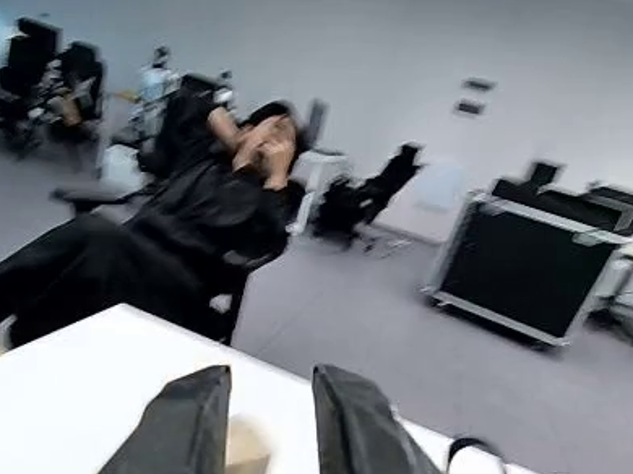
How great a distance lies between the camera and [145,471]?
0.06m

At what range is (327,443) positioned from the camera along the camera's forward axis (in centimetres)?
7.5

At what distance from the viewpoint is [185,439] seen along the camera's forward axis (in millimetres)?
63

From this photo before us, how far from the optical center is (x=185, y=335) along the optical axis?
0.68 metres

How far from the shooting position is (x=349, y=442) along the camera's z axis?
66 millimetres

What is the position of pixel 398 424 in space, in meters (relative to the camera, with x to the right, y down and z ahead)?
(0.012, 0.027, 0.070)

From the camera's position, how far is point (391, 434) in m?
0.07

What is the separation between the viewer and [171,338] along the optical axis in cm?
66.4

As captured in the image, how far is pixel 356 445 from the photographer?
6.5 cm

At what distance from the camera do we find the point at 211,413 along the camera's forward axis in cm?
7.2
